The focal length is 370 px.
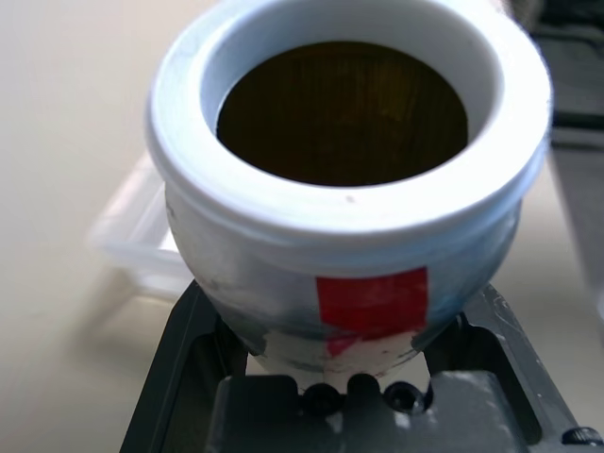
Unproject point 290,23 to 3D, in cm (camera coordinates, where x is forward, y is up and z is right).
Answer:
(6.6, 3.6, -0.2)

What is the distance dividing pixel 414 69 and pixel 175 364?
0.075m

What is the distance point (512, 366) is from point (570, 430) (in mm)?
13

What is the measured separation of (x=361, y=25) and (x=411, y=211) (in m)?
0.041

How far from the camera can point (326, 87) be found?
0.250ft

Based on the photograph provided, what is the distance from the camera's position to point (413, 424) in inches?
2.19

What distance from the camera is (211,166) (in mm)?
49

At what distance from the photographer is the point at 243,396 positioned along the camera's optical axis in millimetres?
60

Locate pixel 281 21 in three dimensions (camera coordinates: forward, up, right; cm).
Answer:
(6.5, 3.6, -0.4)

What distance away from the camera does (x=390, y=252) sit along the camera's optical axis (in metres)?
0.047

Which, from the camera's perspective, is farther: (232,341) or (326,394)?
(232,341)

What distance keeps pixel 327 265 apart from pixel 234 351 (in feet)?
0.170

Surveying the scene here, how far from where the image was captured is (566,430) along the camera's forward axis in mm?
61

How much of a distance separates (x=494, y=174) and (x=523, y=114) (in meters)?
0.011

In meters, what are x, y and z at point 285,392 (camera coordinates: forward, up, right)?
(0.061, -0.027, -0.003)

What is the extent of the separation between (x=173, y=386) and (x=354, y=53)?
0.073m

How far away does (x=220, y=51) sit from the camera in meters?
0.061

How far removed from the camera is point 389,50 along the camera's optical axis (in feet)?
0.231

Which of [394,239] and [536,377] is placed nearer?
[394,239]

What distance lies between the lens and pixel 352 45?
0.071 meters
